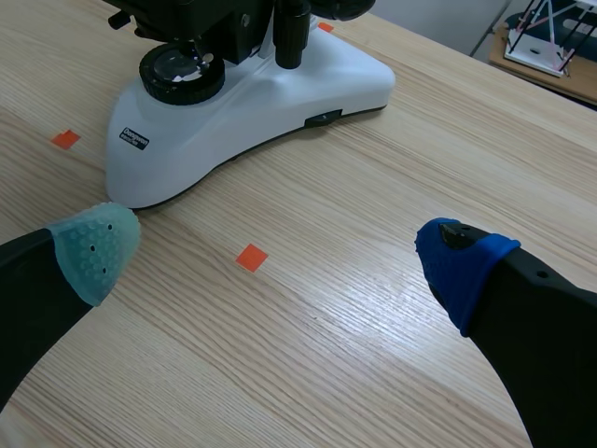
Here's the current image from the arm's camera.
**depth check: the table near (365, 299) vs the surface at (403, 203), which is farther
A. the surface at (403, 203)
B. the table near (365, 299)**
A.

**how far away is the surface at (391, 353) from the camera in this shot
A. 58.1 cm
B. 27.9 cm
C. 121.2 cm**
B.

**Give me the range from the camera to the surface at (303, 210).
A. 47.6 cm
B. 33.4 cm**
B.

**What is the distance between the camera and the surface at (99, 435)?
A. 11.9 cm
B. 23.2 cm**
B.

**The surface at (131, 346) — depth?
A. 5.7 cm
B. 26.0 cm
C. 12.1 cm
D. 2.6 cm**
B.

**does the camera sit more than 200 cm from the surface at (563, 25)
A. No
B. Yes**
A.

